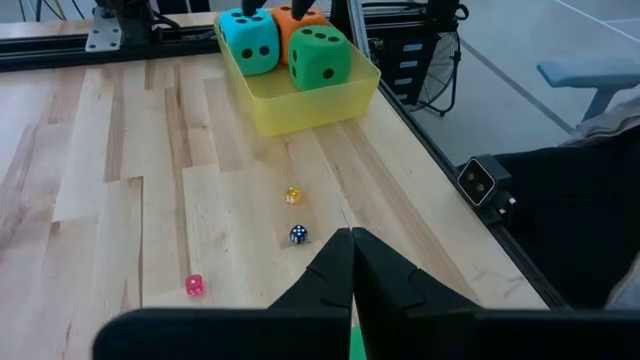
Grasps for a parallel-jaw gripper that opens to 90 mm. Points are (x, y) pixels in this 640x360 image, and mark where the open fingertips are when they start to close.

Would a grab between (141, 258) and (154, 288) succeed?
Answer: No

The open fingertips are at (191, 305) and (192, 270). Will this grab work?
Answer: Yes

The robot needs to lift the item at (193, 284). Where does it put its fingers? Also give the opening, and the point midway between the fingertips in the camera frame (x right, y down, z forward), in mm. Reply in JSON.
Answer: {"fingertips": [[175, 298], [214, 275]], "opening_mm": 38, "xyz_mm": [-118, 96, 297]}

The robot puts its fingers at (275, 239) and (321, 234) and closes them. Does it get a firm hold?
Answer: Yes

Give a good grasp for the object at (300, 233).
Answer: [[297, 223], [300, 251]]

